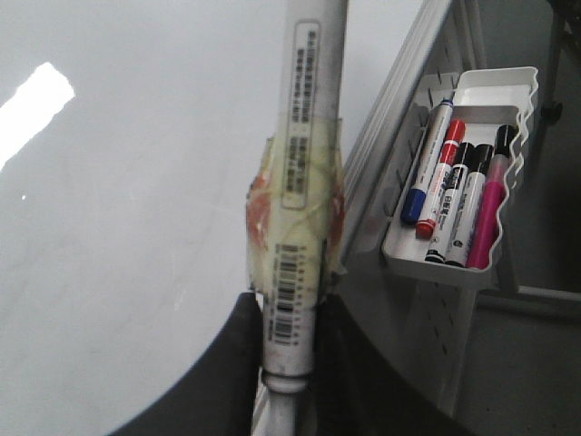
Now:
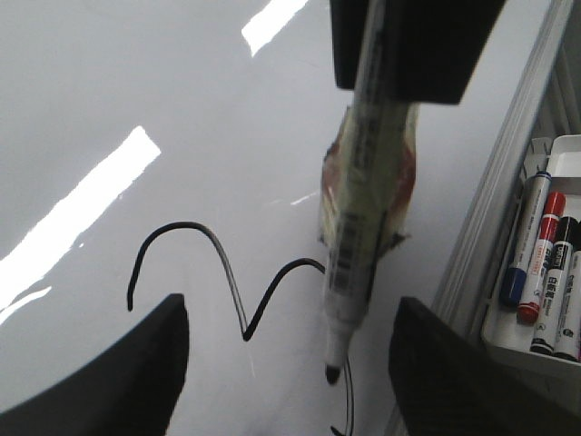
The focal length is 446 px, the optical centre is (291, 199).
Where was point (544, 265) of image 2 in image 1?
[442, 186]
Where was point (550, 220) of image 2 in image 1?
[450, 145]
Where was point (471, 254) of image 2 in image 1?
[367, 156]
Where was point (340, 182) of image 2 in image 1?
moved
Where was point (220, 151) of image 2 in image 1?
[105, 38]
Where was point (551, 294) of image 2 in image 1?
[446, 211]
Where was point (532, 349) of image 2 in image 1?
[426, 259]
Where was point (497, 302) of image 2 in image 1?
[399, 220]
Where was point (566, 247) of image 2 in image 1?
[462, 169]
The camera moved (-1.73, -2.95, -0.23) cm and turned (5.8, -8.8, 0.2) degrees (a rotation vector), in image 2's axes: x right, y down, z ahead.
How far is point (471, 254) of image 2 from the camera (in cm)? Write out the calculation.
Match in image 1: (367, 156)
Lens distortion: small
With the camera's turn undone = (367, 156) rotated by (-5.8, 8.8, -0.2) degrees = (439, 200)
Shift in y = 200 − 254 = -54 px
Pixels from centre = 200 − 199 = 1 px
Depth = (focal length × move down − pixels from centre × move ahead) / shift = (446 × (-2.95) − 1 × (-0.23)) / (-54) = (-1315.7 − (-0.23)) / (-54) = -1315.47 / (-54) = 24.4 cm
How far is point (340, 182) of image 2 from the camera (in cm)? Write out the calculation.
Match in image 1: it moved, so can't triangulate
Depth by eye ≈ 12.5 cm
